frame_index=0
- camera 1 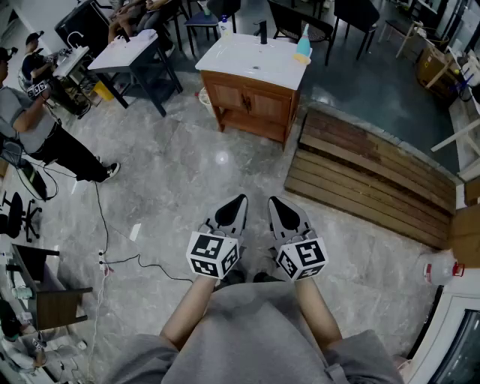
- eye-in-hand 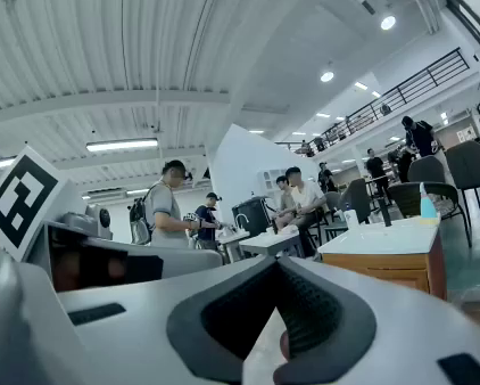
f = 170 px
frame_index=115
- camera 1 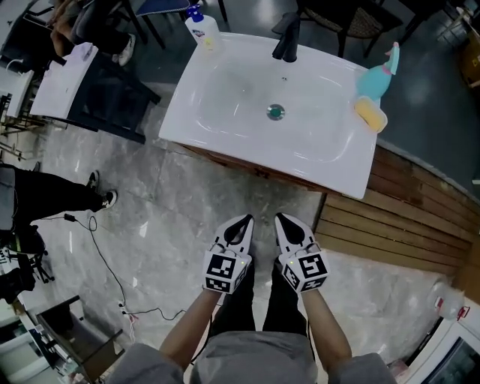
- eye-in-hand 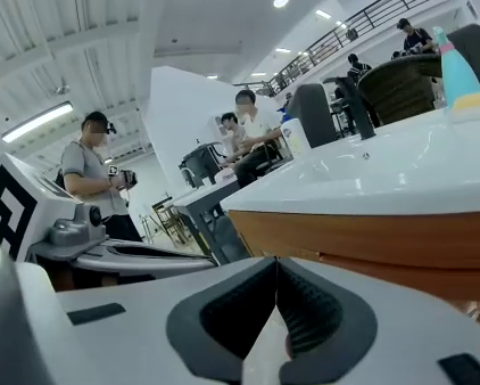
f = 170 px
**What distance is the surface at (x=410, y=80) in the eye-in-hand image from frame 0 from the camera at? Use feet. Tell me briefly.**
9.8 feet from the camera.

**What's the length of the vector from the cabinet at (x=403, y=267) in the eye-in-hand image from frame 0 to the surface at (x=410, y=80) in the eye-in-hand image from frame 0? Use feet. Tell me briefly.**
About 21.3 feet, straight-line.

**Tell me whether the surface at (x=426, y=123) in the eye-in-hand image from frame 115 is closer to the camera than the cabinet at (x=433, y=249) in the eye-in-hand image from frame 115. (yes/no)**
no

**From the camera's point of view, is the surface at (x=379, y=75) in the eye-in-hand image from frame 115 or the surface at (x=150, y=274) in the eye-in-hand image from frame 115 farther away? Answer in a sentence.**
It would be the surface at (x=379, y=75) in the eye-in-hand image from frame 115.

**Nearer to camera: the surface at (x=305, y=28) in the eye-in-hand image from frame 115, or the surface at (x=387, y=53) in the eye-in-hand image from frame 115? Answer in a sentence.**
It's the surface at (x=387, y=53) in the eye-in-hand image from frame 115.

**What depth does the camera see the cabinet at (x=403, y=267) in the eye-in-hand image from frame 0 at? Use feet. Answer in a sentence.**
The camera is 1.5 feet from the cabinet at (x=403, y=267) in the eye-in-hand image from frame 0.

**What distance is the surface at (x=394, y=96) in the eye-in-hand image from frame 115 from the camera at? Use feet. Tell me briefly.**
Roughly 1.3 feet.

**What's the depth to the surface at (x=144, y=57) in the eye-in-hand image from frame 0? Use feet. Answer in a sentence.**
That's 5.0 feet.

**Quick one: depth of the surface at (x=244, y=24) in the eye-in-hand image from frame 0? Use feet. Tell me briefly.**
About 4.3 feet from the camera.

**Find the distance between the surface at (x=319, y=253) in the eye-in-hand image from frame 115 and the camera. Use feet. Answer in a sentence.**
I'd say 0.8 feet.

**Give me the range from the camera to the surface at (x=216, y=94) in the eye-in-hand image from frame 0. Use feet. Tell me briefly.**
Depth: 7.6 feet.

